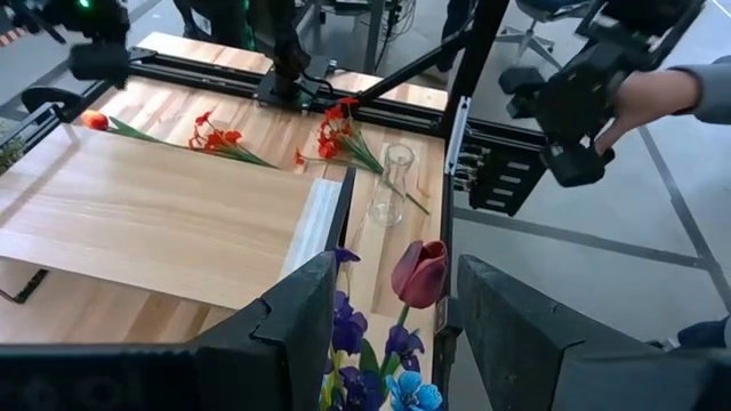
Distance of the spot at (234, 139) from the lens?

702 millimetres

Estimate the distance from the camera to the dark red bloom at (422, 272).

238 millimetres

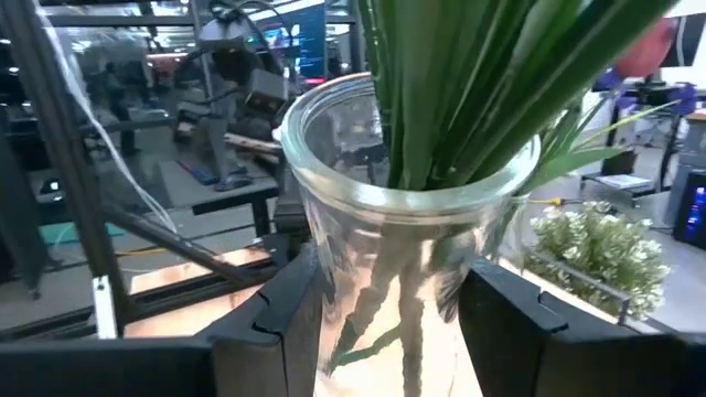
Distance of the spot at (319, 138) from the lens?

95 millimetres

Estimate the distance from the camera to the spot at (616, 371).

46 millimetres

